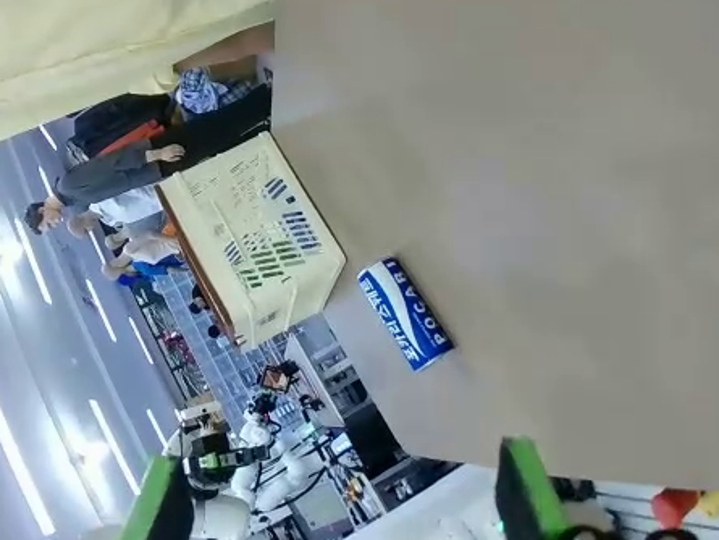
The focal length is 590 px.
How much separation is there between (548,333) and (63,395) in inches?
208.65

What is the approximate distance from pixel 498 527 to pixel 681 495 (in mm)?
582

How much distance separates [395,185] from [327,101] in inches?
5.58

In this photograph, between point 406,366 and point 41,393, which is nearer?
point 406,366

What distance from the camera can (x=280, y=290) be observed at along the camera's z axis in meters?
0.86

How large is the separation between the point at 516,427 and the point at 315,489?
11.959 ft

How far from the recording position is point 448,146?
473 mm

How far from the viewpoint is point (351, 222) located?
80.1cm

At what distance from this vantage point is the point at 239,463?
1.01m

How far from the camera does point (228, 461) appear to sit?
99.1cm

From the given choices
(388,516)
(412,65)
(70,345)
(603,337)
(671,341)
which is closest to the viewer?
(671,341)

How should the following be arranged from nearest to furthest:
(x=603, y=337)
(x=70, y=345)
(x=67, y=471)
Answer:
(x=603, y=337) → (x=67, y=471) → (x=70, y=345)

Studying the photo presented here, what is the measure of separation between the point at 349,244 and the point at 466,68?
1.594ft

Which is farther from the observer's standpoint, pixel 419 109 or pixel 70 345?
pixel 70 345

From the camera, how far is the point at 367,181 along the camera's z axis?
2.191ft

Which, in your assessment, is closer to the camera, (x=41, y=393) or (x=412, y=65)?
(x=412, y=65)

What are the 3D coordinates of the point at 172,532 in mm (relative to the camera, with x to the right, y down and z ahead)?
(-41, 59, 116)

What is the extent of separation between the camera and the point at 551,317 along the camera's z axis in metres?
0.45

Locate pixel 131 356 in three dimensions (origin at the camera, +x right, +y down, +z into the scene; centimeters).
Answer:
(-281.8, 108.4, 679.8)

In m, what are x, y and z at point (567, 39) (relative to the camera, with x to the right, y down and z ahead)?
(0.118, -0.127, 0.294)

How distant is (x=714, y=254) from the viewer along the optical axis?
10.67 inches

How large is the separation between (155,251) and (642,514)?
4.15 metres

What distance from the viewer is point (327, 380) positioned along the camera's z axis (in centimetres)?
361.6
